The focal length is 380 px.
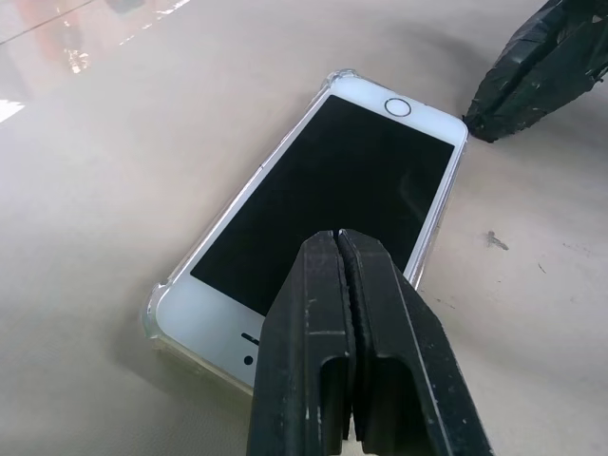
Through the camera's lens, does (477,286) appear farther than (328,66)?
No

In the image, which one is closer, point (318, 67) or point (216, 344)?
point (216, 344)

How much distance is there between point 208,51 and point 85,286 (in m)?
0.114

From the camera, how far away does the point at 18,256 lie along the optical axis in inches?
3.82

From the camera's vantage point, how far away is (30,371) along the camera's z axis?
0.268 feet

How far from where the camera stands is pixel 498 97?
14.4 cm

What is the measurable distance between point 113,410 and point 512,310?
0.107 metres

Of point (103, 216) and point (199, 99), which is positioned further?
point (199, 99)

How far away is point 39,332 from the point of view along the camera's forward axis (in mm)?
87

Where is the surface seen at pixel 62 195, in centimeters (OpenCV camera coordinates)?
(-7.1, -1.0, 10.9)

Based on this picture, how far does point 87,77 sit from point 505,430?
177 mm

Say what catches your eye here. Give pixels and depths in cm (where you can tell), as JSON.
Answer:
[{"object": "clear plastic phone case", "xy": [151, 309]}, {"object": "white smartphone", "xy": [332, 190], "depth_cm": 11.9}]

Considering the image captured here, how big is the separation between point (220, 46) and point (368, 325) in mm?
150

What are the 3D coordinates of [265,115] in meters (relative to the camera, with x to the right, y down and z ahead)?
(-0.015, -0.043, 0.142)

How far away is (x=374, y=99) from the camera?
5.70 inches

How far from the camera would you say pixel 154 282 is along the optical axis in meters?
0.099

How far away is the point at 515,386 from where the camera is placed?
0.312ft

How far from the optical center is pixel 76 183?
0.112 m
